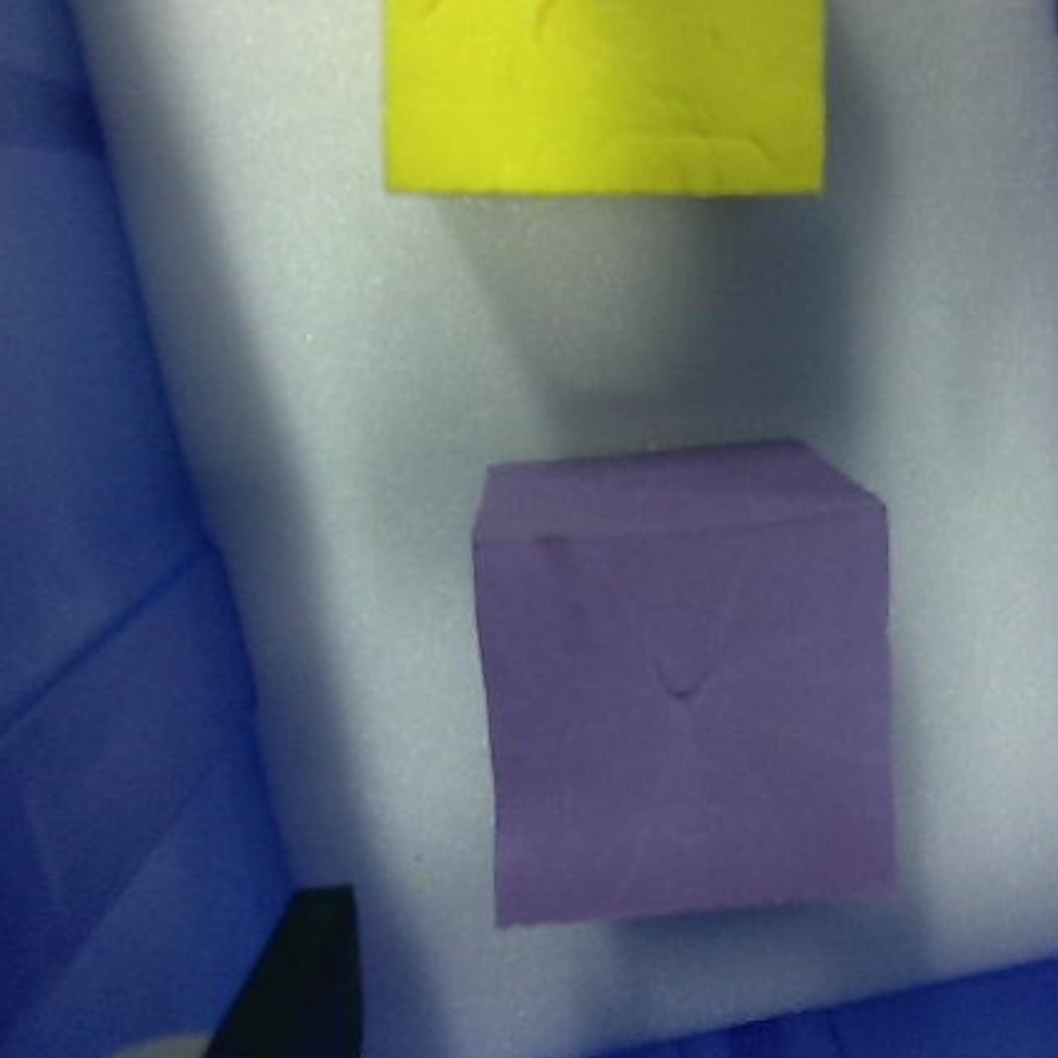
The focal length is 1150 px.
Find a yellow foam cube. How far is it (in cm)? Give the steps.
Location: (602, 41)
Endpoints: (385, 46), (824, 46)
Apparent size = 824 − 385 = 439 px
Physical size ≈ 5.6 cm
Depth = focal length × physical size ÷ apparent size = 1150 × 5.6 ÷ 439 = 14.7 cm
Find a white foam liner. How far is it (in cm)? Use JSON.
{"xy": [208, 270], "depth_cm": 21.3}
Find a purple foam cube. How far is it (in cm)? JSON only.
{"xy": [684, 682], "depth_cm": 16.5}
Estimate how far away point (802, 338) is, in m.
0.221
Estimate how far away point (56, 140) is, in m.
0.190
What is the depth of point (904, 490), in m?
0.227
